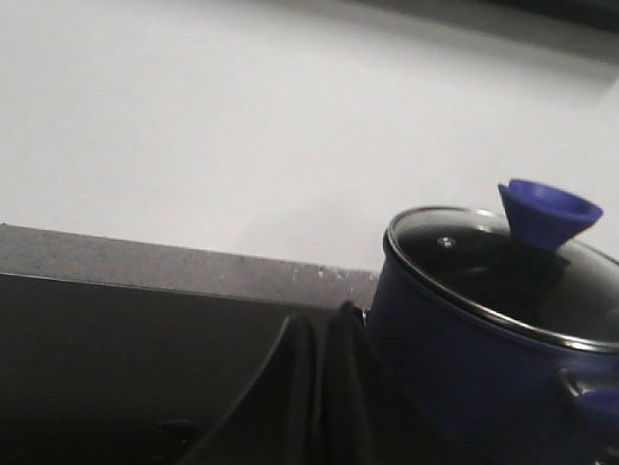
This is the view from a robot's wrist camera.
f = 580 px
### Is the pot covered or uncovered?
Covered with a lid

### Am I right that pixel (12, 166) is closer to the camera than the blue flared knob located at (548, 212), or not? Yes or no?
no

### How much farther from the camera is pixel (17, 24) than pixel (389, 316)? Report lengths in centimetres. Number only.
15.9

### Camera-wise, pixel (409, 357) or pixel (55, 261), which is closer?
pixel (409, 357)

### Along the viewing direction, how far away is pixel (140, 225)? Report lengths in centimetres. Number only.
59.7

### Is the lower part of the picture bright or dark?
Dark

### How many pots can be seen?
One

